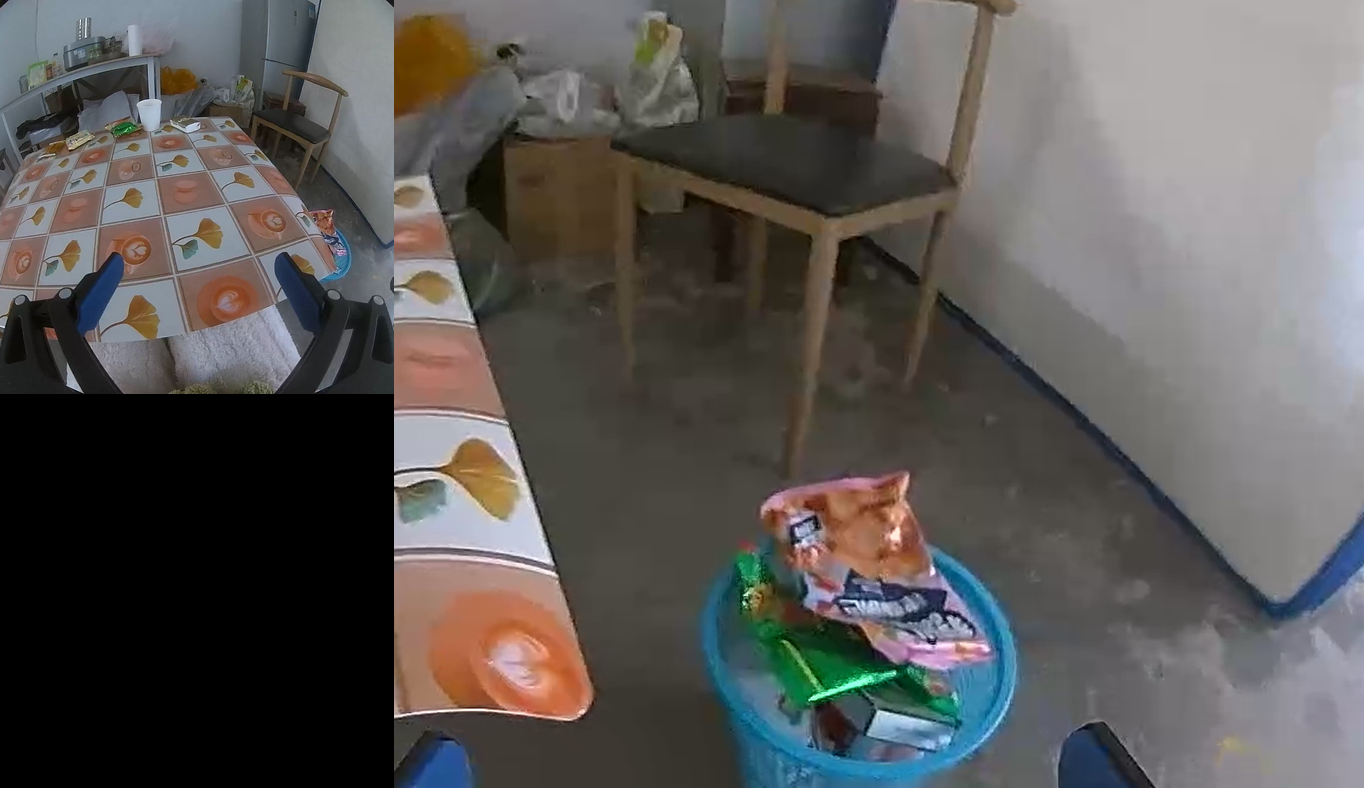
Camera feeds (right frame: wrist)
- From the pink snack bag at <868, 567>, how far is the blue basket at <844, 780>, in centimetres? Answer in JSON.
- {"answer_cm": 18.8}
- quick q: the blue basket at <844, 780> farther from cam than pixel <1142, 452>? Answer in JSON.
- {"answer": false}
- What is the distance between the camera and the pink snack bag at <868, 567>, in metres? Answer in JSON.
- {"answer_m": 0.612}
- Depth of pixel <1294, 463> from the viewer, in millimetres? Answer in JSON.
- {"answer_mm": 965}
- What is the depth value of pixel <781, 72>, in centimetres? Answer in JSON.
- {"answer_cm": 113.4}
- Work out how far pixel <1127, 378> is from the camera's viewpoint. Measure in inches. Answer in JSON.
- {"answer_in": 48.1}
